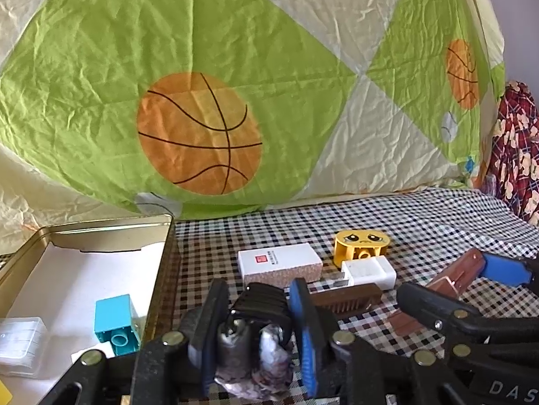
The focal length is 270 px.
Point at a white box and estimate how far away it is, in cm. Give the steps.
Position in the image: (277, 265)
Endpoints: (240, 271), (322, 262)
Size in the image = sqrt((322 - 240)^2 + (271 - 262)^2) = 82 px
Physical size ≈ 8.0 cm
Distance from the camera = focal length * physical size / size in the image = 270 * 8.0 / 82 = 26.3 cm
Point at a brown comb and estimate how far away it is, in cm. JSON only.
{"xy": [349, 302], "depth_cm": 21.2}
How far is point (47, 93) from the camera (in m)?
0.229
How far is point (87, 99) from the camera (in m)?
0.254
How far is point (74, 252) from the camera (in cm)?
29.9
